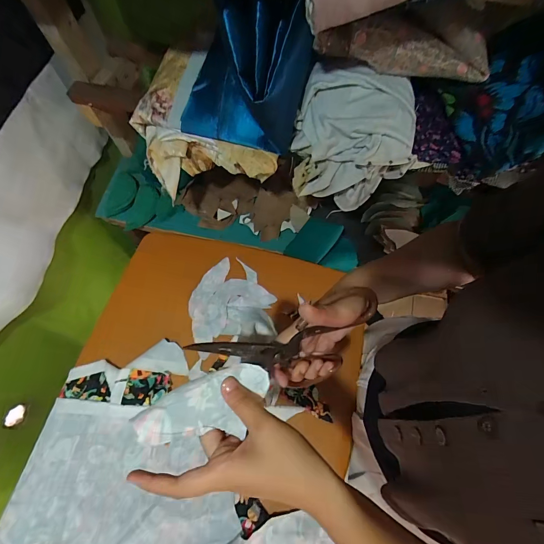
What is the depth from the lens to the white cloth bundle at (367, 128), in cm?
52.2
